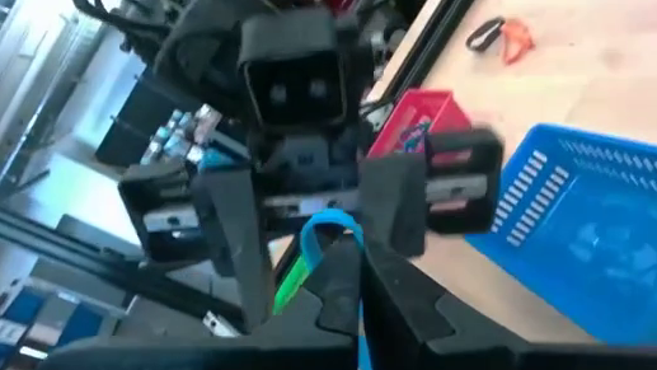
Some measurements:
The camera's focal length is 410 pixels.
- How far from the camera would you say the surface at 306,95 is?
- roughly 19.2 cm
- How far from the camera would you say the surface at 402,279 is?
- roughly 7.9 cm
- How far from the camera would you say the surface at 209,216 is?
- roughly 19.0 cm
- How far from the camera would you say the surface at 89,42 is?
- roughly 381.1 cm
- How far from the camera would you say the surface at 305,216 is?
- roughly 20.8 cm
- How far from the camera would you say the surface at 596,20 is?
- roughly 41.7 cm
